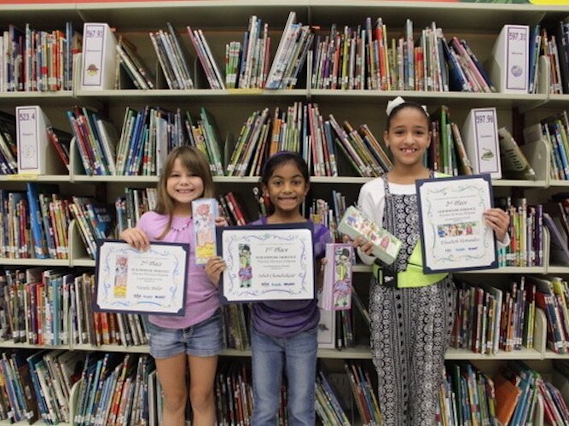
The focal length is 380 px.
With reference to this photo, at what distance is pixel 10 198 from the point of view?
6.50 ft

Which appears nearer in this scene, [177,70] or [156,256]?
[156,256]

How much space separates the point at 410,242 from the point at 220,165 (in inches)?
38.9

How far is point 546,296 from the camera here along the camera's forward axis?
1.85 metres

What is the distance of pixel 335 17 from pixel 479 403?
2113mm

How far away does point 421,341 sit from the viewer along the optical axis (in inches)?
60.2

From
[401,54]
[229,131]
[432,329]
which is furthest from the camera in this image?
[229,131]

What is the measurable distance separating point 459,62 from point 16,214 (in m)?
2.38

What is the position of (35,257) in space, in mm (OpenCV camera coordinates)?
(-1290, 232, 1994)

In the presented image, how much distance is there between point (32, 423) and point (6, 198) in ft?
3.87

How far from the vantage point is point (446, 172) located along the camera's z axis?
1.85 metres

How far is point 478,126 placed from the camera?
183 cm

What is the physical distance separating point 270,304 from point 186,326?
37 centimetres

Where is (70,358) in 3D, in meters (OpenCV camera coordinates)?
(-1.16, 0.79, 2.09)

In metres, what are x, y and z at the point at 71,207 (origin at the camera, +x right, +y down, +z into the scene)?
(-1.08, -0.03, 1.94)

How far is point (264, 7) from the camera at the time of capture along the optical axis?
1.88 m

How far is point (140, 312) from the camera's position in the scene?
1601 mm

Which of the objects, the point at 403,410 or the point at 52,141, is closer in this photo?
the point at 403,410

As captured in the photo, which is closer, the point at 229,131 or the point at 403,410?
the point at 403,410

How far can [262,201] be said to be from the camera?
1.84m

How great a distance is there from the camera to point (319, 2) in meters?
1.83

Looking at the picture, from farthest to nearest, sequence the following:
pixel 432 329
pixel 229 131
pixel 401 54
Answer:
pixel 229 131 > pixel 401 54 > pixel 432 329

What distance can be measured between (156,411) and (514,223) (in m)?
2.03
